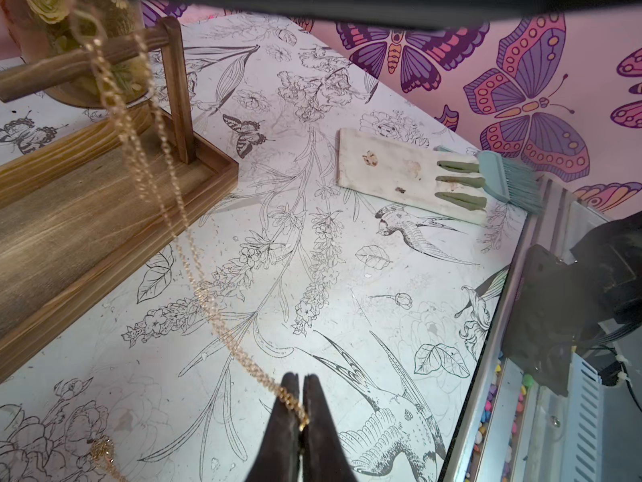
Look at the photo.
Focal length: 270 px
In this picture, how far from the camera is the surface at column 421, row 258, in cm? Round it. 37 cm
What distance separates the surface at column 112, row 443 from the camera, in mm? 194 mm
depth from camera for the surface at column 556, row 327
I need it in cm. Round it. 35 cm
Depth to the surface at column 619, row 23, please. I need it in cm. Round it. 41 cm
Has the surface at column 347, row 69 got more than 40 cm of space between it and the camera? yep
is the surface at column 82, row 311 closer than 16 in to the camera yep
